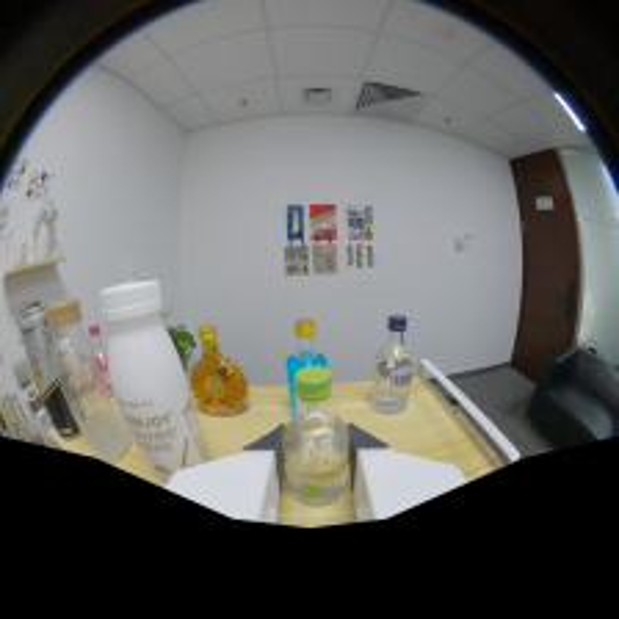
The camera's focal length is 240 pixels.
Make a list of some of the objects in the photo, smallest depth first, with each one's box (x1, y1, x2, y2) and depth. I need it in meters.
- white plastic bottle: [99, 282, 207, 484]; 0.102 m
- clear bottle blue cap: [387, 315, 406, 332]; 0.212 m
- blue liquid bottle: [287, 318, 329, 417]; 0.214 m
- amber liquor bottle: [191, 326, 249, 417]; 0.219 m
- green plant: [169, 326, 196, 370]; 1.285 m
- wall poster: [310, 204, 337, 274]; 1.802 m
- wall poster: [348, 204, 373, 240]; 1.808 m
- wall poster: [285, 204, 310, 276]; 1.869 m

